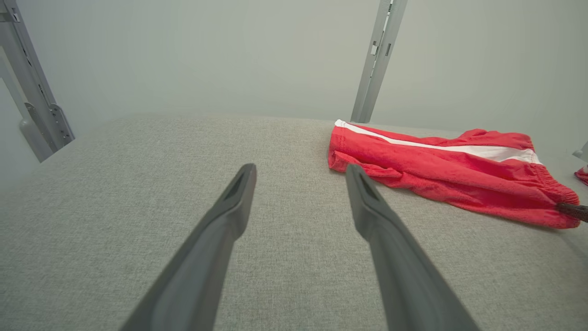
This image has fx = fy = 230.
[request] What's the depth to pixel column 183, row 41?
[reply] 62.7 centimetres
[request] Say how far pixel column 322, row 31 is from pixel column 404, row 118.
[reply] 42.4 centimetres
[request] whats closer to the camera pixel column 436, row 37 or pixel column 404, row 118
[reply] pixel column 436, row 37
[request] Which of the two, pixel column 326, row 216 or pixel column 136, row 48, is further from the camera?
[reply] pixel column 136, row 48
